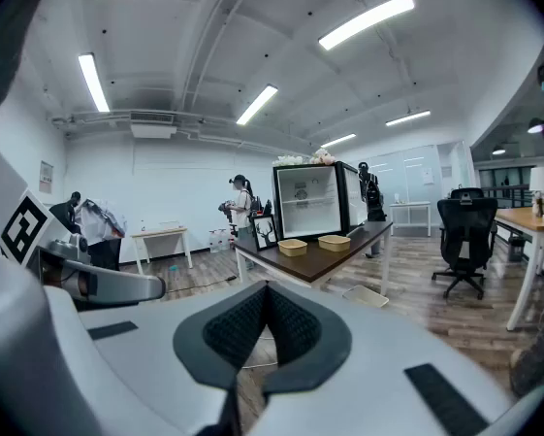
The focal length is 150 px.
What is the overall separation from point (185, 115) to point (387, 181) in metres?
5.621

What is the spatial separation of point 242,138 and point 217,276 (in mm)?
3669

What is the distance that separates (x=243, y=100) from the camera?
120.48 inches

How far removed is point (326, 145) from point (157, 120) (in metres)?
5.236

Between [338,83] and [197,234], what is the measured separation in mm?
5133

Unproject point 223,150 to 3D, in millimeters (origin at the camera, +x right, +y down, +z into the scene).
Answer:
(-1399, -1952, 3865)

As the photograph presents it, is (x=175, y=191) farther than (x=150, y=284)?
Yes

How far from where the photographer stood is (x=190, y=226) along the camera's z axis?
11.232 feet

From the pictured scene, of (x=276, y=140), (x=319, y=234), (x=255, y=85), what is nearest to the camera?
(x=319, y=234)

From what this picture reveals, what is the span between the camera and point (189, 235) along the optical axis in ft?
11.193

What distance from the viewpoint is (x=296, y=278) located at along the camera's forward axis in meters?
0.542

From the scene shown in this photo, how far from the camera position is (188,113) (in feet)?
7.961

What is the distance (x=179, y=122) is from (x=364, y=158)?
18.100 ft

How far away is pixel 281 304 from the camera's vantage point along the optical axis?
92mm

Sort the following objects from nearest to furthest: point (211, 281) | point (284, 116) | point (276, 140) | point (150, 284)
point (150, 284) → point (211, 281) → point (284, 116) → point (276, 140)

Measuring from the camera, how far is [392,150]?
11.315ft

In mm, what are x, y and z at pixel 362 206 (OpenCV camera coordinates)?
(681, -83, 1008)

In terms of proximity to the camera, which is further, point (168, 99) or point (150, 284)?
point (168, 99)

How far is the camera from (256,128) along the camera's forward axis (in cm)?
408.9

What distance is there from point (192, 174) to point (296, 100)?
338.7cm

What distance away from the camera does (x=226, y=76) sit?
220.3 cm

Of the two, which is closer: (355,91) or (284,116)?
(355,91)

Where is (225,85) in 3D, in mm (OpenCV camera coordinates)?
(-1027, -2907, 2464)
